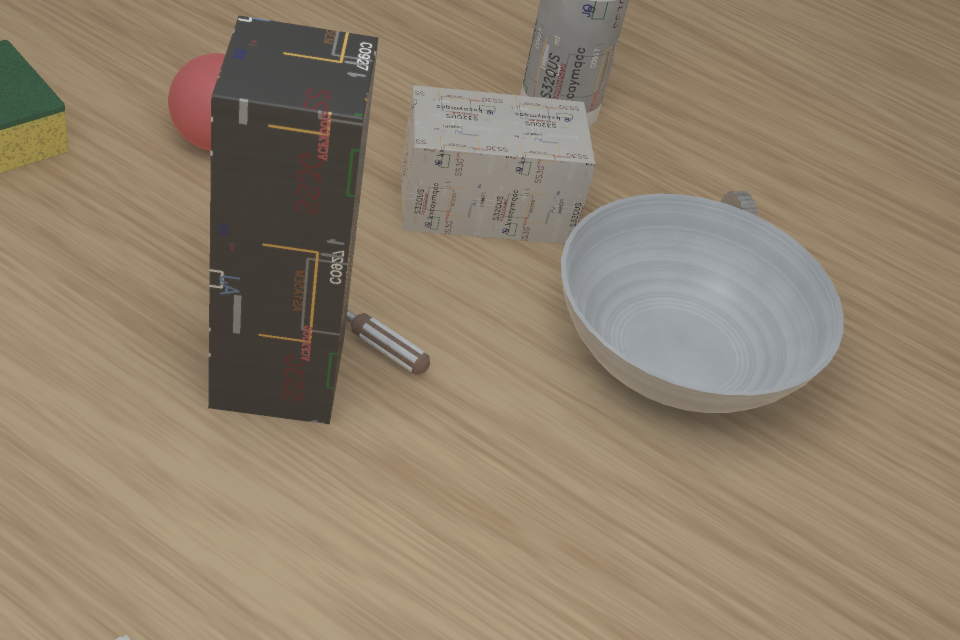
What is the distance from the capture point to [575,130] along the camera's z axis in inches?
34.16

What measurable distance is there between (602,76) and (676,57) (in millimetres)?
146

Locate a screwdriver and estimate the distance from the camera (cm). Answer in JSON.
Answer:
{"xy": [389, 343], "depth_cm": 78.4}

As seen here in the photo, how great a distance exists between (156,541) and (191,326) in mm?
157

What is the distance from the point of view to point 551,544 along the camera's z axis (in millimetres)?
715

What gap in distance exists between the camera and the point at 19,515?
0.676m

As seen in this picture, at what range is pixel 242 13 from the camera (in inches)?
40.73

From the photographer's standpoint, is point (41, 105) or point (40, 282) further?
point (41, 105)

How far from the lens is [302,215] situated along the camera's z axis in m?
0.640

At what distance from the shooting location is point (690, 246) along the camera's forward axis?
0.867 m

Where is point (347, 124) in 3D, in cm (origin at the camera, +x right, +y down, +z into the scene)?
(-6.1, -9.0, 60.0)

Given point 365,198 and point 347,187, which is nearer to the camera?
point 347,187

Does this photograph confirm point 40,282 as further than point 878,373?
No

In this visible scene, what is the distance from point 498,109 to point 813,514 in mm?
332

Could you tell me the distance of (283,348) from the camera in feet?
2.319

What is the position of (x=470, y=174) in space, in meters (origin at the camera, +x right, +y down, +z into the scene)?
(-0.006, -0.095, 0.847)

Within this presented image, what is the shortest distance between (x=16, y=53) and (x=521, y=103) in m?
0.345

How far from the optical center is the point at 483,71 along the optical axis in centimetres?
102.9
